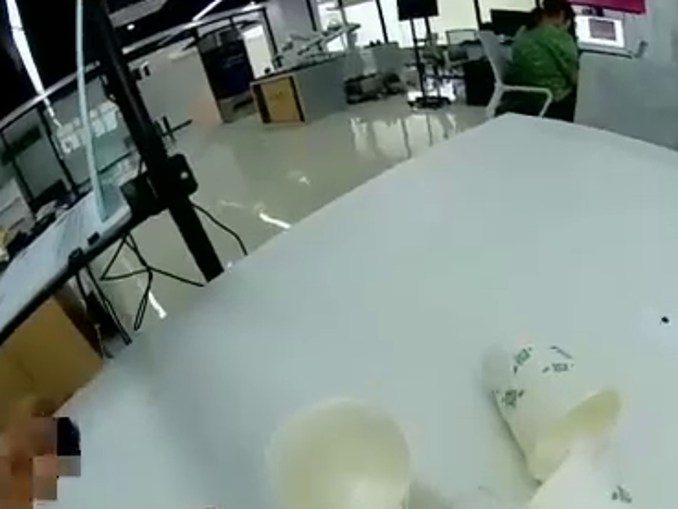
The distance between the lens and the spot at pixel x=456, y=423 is 249mm.
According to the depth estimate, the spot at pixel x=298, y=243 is 531mm from the camera.
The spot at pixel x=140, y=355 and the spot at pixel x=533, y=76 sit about 2131mm from each other.
